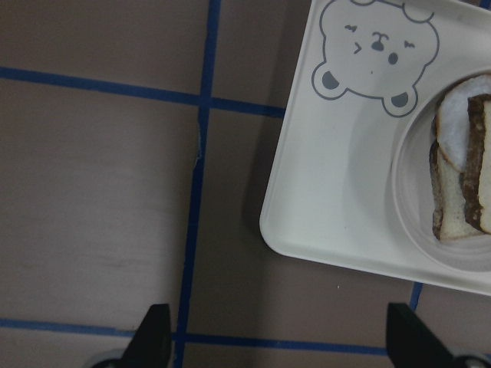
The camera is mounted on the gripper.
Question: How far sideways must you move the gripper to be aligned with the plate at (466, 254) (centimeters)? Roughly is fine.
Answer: 22 to the right

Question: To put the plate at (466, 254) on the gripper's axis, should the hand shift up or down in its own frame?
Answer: down

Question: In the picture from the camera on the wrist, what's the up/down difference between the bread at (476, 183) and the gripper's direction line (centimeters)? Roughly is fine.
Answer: 4 up

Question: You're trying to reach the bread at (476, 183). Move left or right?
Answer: right

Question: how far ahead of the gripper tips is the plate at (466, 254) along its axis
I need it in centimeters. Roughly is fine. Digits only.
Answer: 21

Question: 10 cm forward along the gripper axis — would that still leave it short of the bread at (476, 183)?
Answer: Yes.

